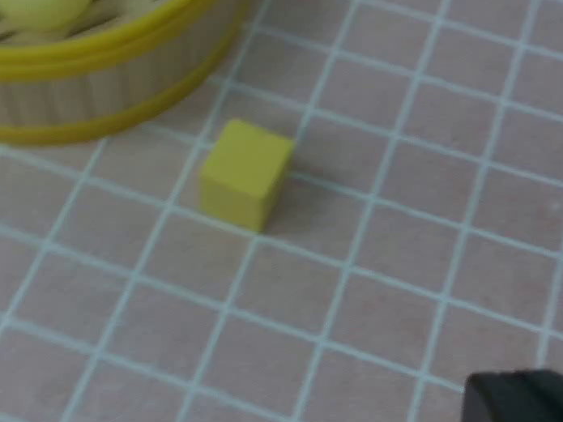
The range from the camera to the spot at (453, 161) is 38.0 cm.
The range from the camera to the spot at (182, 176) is 38.4 cm.
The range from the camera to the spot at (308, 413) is 31.8 cm.
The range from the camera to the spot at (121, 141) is 39.7 cm.
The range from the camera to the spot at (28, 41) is 38.7 cm.
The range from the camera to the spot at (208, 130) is 39.8 cm.
